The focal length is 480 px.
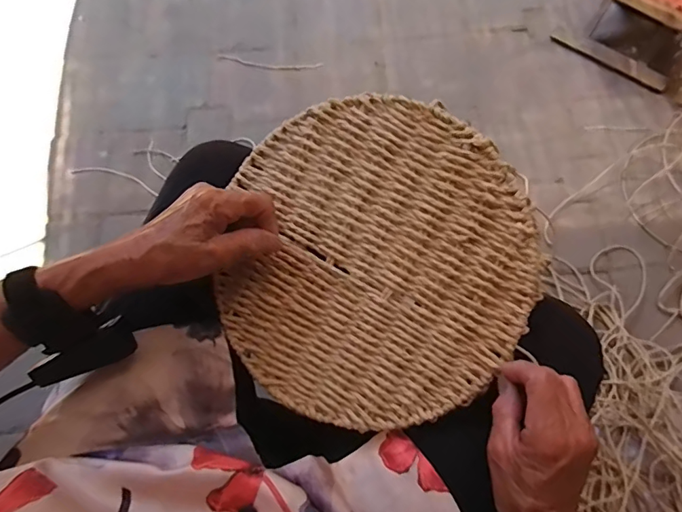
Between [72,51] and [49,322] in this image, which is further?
[72,51]

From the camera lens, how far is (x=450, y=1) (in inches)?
47.14

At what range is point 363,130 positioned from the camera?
41.8 cm

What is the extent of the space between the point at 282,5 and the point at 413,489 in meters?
1.168

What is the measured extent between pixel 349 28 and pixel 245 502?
3.621 ft

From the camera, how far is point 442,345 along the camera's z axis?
39.4cm

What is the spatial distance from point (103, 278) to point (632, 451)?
34.73 inches

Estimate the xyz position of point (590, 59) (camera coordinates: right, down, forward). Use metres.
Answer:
(0.594, -0.466, 1.108)

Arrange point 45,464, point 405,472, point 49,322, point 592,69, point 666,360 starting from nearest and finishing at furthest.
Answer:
1. point 45,464
2. point 49,322
3. point 405,472
4. point 666,360
5. point 592,69

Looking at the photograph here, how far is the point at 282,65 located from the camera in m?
1.113

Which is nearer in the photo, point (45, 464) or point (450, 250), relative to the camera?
point (45, 464)

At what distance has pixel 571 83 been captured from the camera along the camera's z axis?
1.096 m

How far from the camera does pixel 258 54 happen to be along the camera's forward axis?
45.42 inches

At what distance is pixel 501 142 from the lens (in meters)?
1.067

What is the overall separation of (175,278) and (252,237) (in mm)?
67

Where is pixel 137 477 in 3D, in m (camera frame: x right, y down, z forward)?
(-0.126, 0.137, 0.302)

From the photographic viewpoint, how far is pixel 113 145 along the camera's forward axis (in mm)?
1093

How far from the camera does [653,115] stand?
1.064 m

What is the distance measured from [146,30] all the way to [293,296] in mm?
1062

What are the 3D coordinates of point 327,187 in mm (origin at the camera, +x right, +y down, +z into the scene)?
(-11, -61, 427)

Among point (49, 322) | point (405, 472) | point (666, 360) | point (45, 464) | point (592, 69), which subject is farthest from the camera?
point (592, 69)

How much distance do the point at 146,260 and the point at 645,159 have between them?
104.1 centimetres

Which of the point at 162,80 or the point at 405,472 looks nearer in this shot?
the point at 405,472
